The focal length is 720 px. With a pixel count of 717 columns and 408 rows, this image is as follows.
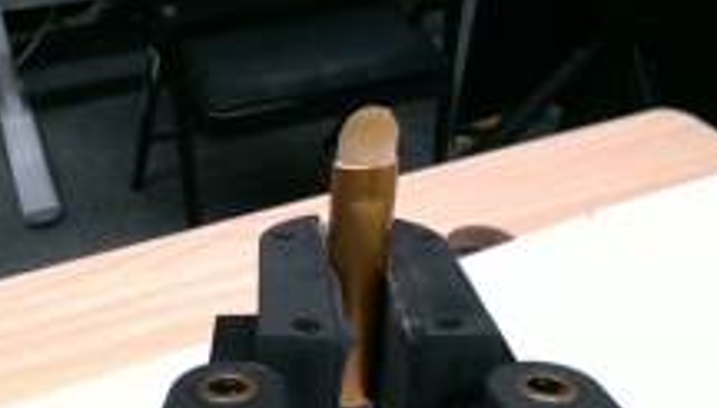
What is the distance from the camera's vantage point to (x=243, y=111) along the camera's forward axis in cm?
96.2

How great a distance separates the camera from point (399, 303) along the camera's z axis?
0.294ft

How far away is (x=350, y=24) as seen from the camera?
1.13 metres

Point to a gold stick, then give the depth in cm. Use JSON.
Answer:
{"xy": [363, 237], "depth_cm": 10.0}

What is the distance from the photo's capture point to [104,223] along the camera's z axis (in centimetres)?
136.3

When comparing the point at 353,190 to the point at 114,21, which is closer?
the point at 353,190

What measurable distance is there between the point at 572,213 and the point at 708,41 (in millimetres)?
834

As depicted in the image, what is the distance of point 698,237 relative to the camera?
17.02 inches

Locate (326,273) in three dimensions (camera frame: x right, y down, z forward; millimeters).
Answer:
(-4, 9, 97)

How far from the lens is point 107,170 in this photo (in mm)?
1495

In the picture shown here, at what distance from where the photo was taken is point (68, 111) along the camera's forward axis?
1660 millimetres

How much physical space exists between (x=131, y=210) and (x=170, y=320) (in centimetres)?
109.1

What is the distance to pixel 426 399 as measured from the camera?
8.1 centimetres

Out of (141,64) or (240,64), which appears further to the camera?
(141,64)

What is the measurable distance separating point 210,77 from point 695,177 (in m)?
0.64

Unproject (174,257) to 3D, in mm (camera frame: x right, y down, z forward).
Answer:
(-106, 31, 406)

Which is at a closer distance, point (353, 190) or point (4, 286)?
point (353, 190)

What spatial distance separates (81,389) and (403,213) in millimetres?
226
